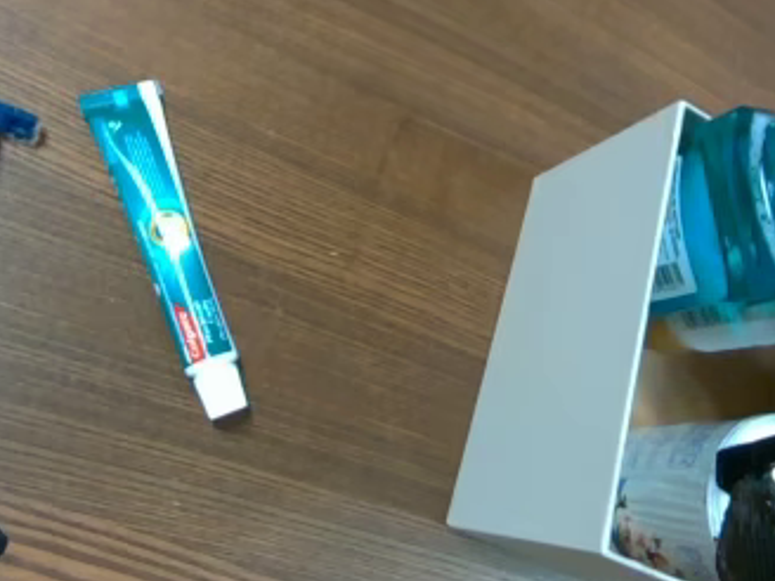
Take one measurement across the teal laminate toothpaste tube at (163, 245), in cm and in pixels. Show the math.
True span ≈ 14.0 cm
Opposite edges: (118, 89), (214, 418)
Span in the image = √((214 − 118)² + (418 − 89)²) = 343 px
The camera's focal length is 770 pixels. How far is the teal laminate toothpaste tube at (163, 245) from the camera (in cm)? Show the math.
Distance from the camera = focal length × true span / span in the image = 770 × 14.0 / 343 = 31.4 cm
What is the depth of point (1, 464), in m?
0.277
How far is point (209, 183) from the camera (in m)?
0.335
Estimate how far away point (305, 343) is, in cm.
33.4
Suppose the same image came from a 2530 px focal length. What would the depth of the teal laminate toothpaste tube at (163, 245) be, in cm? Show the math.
Distance from the camera = focal length × true span / span in the image = 2530 × 14.0 / 343 = 103.3 cm
